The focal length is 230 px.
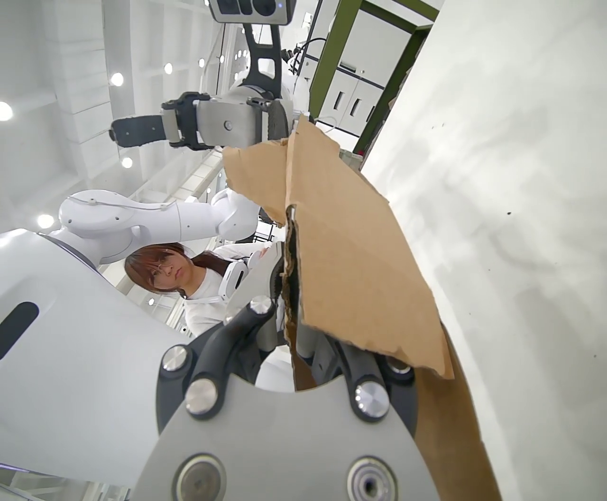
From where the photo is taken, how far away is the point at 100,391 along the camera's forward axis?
24.8cm

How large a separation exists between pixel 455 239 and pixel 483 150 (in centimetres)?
10.2

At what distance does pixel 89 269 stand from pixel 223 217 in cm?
25.3

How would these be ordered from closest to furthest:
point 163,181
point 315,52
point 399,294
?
1. point 399,294
2. point 315,52
3. point 163,181

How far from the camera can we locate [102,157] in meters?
3.907

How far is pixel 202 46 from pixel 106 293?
23.038 feet

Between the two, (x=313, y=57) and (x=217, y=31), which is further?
(x=217, y=31)

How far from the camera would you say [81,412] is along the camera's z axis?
0.230 metres

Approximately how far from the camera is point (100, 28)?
313.6 centimetres

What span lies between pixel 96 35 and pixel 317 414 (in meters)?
5.479

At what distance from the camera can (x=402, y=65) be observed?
840 millimetres

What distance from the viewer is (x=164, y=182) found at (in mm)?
5370

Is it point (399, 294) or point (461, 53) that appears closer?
point (399, 294)

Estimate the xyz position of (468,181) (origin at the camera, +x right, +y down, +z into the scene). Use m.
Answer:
(0.195, -0.068, 0.242)

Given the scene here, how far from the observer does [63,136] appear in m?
3.376

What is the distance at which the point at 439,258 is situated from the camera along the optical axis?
0.258 m

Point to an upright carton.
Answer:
(352, 246)

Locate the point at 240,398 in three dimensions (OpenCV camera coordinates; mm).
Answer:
(-14, 41, 57)
